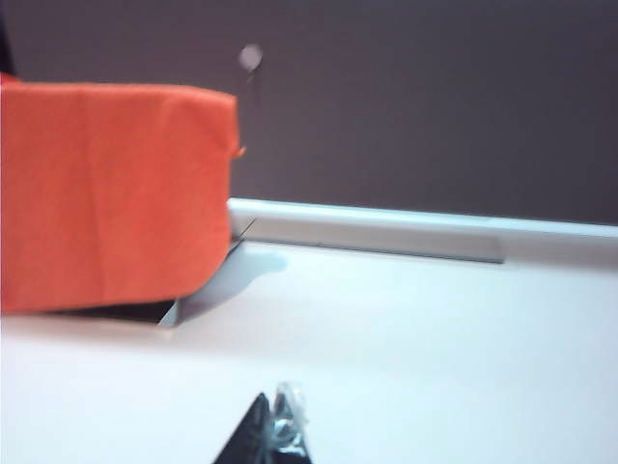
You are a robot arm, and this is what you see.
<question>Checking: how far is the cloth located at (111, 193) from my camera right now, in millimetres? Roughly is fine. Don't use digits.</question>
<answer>Four hundred twenty-seven millimetres.</answer>
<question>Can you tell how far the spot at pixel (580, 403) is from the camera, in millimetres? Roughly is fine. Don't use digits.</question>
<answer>Three hundred forty-eight millimetres.</answer>
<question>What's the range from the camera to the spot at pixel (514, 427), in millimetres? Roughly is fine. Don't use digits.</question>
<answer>Three hundred twenty-four millimetres.</answer>
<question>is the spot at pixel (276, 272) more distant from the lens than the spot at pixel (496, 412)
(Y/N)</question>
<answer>Y.</answer>
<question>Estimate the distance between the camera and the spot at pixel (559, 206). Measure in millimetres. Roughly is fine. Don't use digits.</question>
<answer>Six hundred sixty-five millimetres.</answer>
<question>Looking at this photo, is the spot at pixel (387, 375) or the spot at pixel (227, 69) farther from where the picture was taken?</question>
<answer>The spot at pixel (227, 69).</answer>
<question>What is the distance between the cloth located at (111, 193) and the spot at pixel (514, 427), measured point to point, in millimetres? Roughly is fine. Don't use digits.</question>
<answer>Four hundred one millimetres.</answer>
